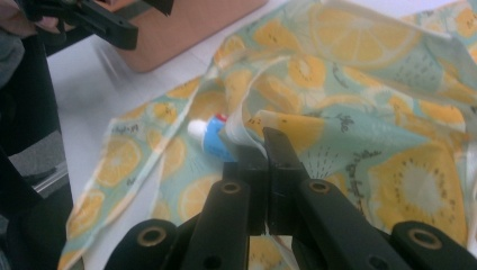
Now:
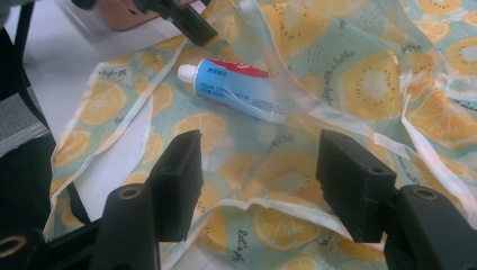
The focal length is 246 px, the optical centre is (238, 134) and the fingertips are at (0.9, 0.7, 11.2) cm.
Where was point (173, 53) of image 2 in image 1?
[186, 102]
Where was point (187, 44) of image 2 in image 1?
[199, 92]
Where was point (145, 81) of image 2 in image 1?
[158, 135]
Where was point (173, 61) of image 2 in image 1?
[186, 111]
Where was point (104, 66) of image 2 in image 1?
[116, 123]
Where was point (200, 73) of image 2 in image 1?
[209, 134]
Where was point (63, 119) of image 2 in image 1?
[83, 178]
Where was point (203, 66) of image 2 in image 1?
[211, 126]
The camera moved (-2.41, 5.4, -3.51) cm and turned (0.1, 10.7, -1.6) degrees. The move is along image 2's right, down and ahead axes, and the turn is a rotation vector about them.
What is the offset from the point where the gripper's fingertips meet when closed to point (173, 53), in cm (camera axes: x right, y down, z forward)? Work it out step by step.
In image 1: (186, 102)
Lens distortion: small
Without the rotation = (186, 102) rotated by (-0.1, -10.7, 1.6) degrees = (136, 98)
Parallax in y = 98 - 53 = 45 px
Pixels from centre = 98 - 134 = -36 px
Depth = (focal length * move down - pixels from centre * move ahead) / parallax = (246 * 5.4 - (-36) * (-3.51)) / 45 = (1328.4 - 126.36) / 45 = 1202.04 / 45 = 26.7 cm
Right of the camera = (x - centre x) * depth / focal length = (173 - 238) * 26.7 / 246 = -7.1 cm
Down from the camera = (y - centre y) * depth / focal length = (53 - 134) * 26.7 / 246 = -8.8 cm
From the fingertips = (right, down, depth) - fingertips = (-7.1, -8.8, 26.7) - (0.9, 0.7, 11.2) = (-8.0, -9.5, 15.5) cm
If I closed now, would that point be between the fingertips? no
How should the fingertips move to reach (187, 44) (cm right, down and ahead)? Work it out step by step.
In image 1: (199, 92)
Lens distortion: small
Without the rotation = (199, 92) rotated by (-0.1, -10.7, 1.6) degrees = (151, 89)
Parallax in y = 89 - 44 = 45 px
Pixels from centre = 89 - 134 = -45 px
Depth = (focal length * move down - pixels from centre * move ahead) / parallax = (246 * 5.4 - (-45) * (-3.51)) / 45 = (1328.4 - 157.95) / 45 = 1170.45 / 45 = 26.0 cm
Right of the camera = (x - centre x) * depth / focal length = (187 - 238) * 26.0 / 246 = -5.4 cm
Down from the camera = (y - centre y) * depth / focal length = (44 - 134) * 26.0 / 246 = -9.5 cm
From the fingertips = (right, down, depth) - fingertips = (-5.4, -9.5, 26.0) - (0.9, 0.7, 11.2) = (-6.3, -10.2, 14.8) cm
If I closed now, would that point be between the fingertips? no
